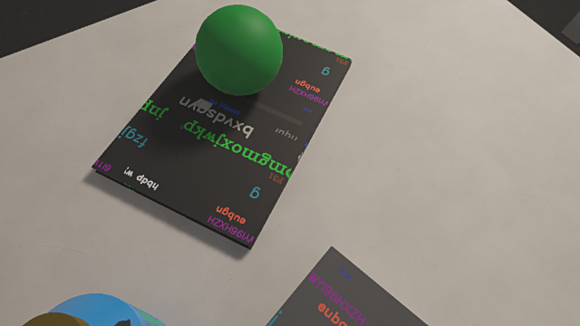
Question: Please report the distance between the lens and the ball located at 238,50.
Answer: Around 29.6 cm.

Question: Any idea how far the book located at 225,140 is from the ball located at 238,50?
Answer: Around 7.7 cm.

Question: Which of these is closer to the viewer: the book located at 225,140 or point 275,1?
Answer: The book located at 225,140.

Question: Which is farther away in this picture, point 213,184 or point 85,85?
Answer: Point 85,85.

